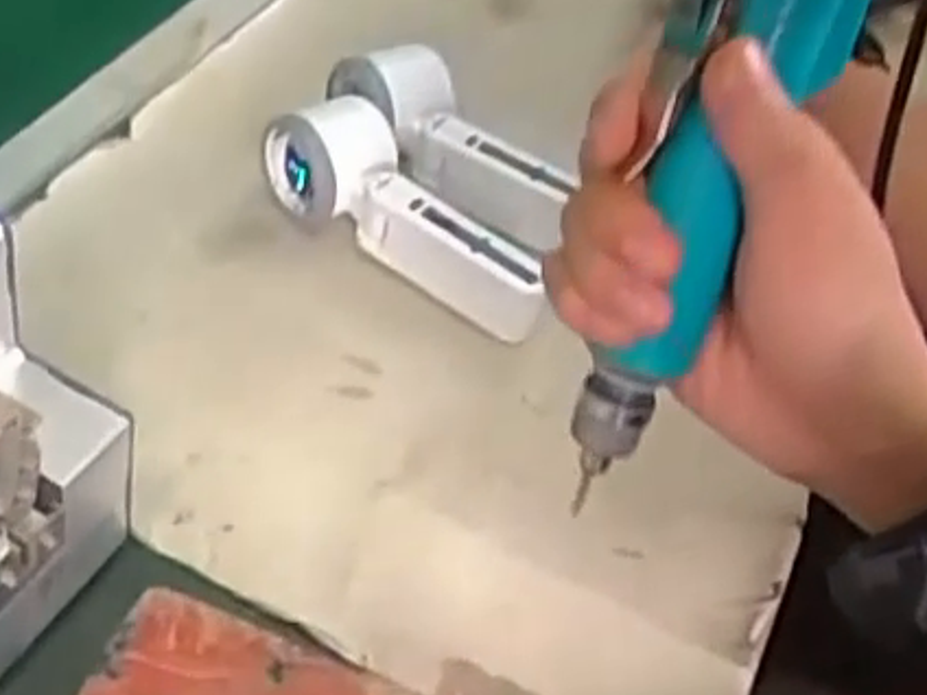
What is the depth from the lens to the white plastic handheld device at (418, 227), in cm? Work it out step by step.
Edge pixels: (283, 115), (520, 340)
True size across the view ~ 17.4 cm
Size in pixels = sqrt((520 - 283)**2 + (340 - 115)**2) = 327 px
Focal length ~ 1270 px
Depth = focal length * true size / size in pixels = 1270 * 17.4 / 327 = 67.6 cm
